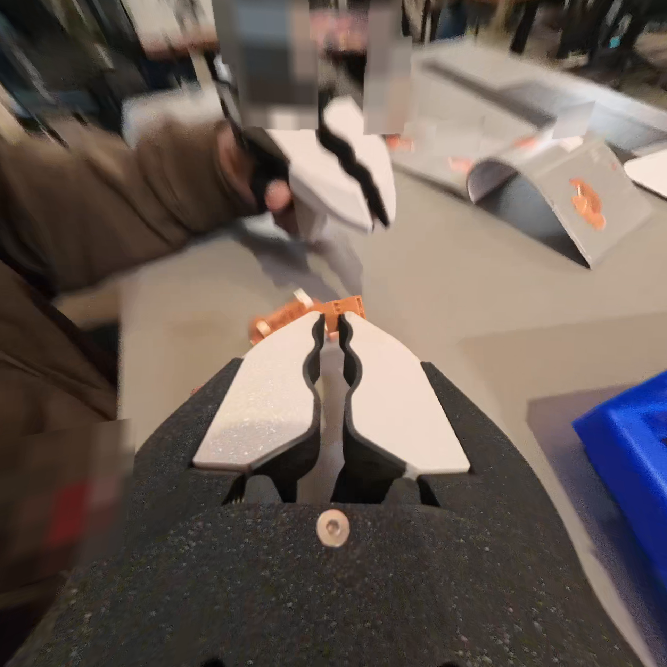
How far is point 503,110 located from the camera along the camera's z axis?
443 millimetres

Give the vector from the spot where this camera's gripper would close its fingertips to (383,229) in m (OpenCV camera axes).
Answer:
(0.053, -0.102, 0.155)

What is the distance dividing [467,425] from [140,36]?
6.383 ft

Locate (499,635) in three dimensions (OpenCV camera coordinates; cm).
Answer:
(2.3, 4.2, 3.9)

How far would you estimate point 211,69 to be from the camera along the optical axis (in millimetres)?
1401

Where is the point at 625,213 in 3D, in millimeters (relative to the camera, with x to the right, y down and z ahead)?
(289, -119, 277)

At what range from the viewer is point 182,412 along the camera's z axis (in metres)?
0.075

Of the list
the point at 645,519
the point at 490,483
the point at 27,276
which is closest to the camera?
the point at 490,483

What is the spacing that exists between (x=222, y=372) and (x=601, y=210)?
36.9cm

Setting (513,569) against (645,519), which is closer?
(513,569)

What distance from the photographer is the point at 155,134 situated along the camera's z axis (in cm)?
24.4

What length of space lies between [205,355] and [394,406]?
18.9 cm

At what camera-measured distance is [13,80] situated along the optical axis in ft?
9.378

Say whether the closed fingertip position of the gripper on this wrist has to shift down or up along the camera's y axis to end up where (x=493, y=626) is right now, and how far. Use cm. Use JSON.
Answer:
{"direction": "down", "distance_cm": 5.0}

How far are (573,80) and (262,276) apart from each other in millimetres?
673

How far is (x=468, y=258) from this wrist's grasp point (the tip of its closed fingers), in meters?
0.191

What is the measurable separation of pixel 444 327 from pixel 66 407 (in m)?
0.289

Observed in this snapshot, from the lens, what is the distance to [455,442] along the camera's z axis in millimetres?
70

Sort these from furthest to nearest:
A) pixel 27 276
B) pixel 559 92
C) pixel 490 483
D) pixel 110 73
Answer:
pixel 559 92
pixel 110 73
pixel 27 276
pixel 490 483

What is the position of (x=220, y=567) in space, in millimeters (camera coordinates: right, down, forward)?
(-18, 37, 45)

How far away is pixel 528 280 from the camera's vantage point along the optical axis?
0.250 metres

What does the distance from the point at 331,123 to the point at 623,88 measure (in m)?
4.087

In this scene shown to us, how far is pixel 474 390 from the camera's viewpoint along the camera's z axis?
7.76 inches

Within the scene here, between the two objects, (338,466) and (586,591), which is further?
(338,466)

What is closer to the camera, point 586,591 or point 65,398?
point 586,591

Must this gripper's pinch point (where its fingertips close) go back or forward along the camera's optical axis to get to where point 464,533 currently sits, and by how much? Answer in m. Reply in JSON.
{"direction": "back", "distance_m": 0.095}

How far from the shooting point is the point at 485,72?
539 mm
